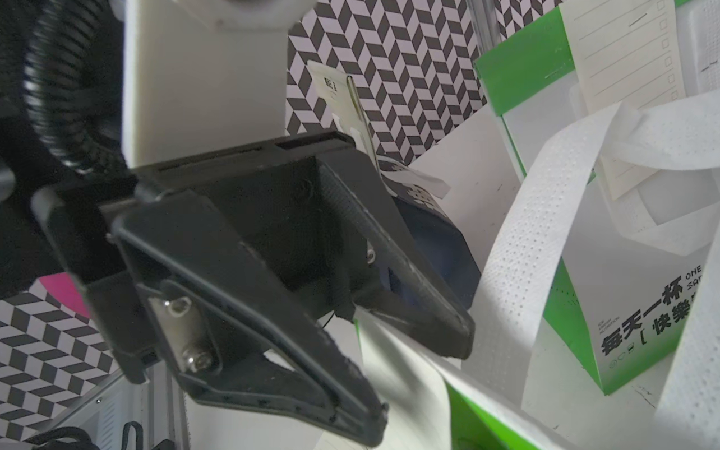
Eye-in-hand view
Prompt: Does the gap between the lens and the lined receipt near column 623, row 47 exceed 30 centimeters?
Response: no

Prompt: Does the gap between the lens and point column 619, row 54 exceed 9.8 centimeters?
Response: yes

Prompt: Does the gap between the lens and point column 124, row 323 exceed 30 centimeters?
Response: no

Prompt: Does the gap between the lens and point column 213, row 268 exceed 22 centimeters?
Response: no

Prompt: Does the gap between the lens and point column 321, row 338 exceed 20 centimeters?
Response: no

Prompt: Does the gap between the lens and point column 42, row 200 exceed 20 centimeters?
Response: no

